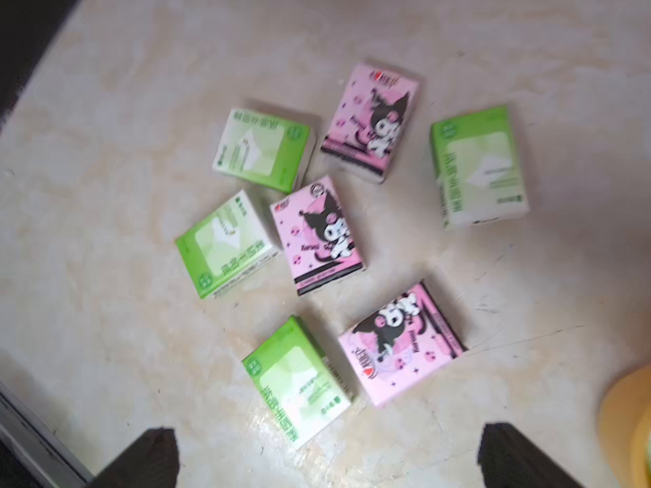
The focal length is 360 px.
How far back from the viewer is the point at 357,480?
0.262 m

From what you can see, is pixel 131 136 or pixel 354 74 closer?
pixel 354 74

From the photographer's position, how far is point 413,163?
291 mm

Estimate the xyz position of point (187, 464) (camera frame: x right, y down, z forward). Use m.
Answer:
(-0.115, 0.171, 0.290)

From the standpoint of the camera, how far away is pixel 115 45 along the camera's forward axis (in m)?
0.374

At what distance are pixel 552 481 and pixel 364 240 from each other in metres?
0.222

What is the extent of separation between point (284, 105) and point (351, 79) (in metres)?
0.070

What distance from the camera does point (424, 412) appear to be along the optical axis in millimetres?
260

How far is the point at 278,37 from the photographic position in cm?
33.5

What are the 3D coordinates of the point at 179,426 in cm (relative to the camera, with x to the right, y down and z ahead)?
(-12.3, 14.4, 29.7)

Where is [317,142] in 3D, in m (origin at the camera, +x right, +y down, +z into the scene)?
(-0.007, -0.081, 0.311)

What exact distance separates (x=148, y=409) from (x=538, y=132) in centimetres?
38.1

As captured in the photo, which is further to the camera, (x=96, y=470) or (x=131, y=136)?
(x=131, y=136)

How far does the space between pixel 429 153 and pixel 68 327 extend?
14.13 inches

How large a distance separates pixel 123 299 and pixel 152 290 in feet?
0.103

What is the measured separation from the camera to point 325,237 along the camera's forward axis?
0.880 ft

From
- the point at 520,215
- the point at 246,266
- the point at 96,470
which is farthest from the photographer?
the point at 96,470

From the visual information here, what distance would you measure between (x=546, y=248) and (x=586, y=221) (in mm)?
32

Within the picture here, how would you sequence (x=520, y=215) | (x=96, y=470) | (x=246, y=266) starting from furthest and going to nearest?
(x=96, y=470) → (x=246, y=266) → (x=520, y=215)

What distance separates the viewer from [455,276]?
0.888 ft

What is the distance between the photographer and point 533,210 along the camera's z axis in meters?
0.267

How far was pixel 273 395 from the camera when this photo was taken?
0.258 meters

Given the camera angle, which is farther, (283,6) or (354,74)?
(283,6)
